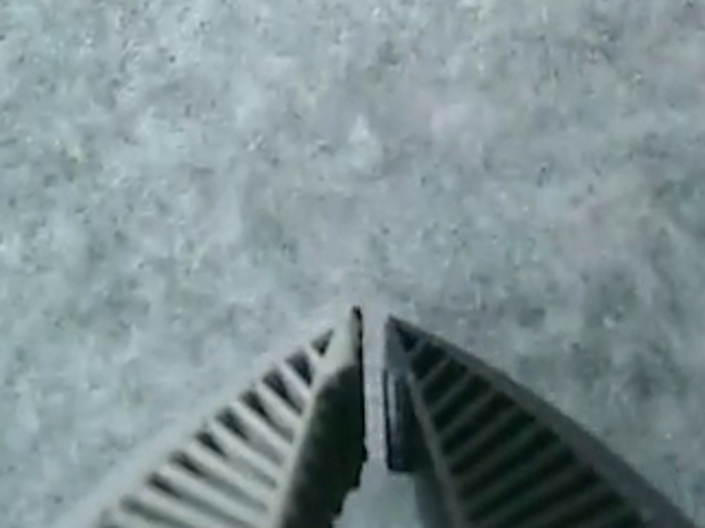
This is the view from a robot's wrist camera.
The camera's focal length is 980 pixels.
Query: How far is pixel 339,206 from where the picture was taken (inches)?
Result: The camera is 7.2 inches from pixel 339,206.
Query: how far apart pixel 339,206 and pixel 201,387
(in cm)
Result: approx 4.0 centimeters
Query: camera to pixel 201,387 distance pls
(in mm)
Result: Estimated at 176 millimeters.
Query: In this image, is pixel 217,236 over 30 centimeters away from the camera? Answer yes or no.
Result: no
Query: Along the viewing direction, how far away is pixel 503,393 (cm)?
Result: The depth is 10.6 centimeters.
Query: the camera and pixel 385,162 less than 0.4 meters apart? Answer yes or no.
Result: yes
